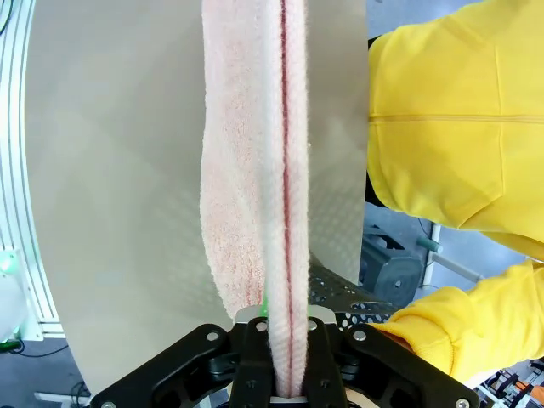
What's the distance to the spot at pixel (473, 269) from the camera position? 206.3 cm
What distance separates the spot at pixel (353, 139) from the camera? 53.6 cm
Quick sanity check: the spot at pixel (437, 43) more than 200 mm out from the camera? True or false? true
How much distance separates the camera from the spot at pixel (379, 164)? 56.6 cm
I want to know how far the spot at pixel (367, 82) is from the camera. 51.8 cm
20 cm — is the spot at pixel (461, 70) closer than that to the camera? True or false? false
